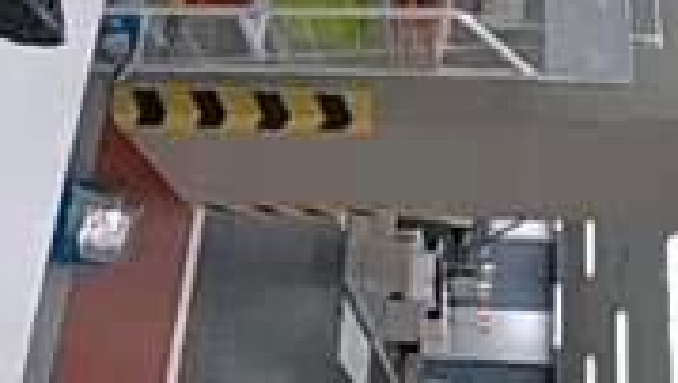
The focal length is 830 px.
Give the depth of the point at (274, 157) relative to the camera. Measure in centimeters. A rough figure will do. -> 273
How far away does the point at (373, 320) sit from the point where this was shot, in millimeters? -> 8364
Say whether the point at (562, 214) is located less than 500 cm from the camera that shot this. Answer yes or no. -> yes
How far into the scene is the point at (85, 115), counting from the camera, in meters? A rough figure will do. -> 2.39
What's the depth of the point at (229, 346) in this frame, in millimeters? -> 3861
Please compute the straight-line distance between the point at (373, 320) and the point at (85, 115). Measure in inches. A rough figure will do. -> 247
